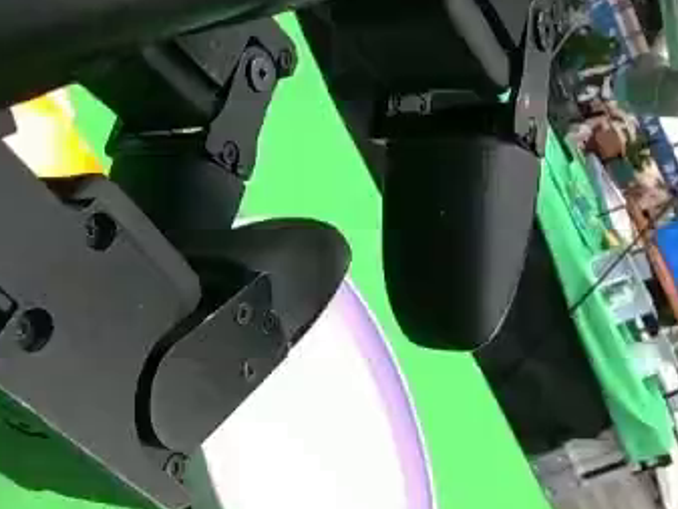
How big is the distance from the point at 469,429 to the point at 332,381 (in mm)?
229

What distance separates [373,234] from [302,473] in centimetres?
26.9

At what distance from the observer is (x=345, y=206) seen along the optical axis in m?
0.57

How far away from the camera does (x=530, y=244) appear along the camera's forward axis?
1.07 meters

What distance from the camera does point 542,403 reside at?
3.671ft

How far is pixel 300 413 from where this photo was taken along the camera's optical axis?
0.38 metres

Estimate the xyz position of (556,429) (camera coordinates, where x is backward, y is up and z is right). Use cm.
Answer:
(-112.3, -24.8, 30.8)

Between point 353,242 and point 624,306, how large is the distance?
673 mm

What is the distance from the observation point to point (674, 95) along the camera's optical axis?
5.198ft

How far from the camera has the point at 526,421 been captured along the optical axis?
1133 mm

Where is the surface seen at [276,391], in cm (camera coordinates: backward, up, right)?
(-36.9, -6.0, -2.7)

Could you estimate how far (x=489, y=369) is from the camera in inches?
44.50

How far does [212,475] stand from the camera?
268 mm

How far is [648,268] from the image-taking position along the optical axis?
1.15 meters

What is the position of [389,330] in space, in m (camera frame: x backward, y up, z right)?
(-0.548, -0.051, 0.035)

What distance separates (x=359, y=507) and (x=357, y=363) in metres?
0.08
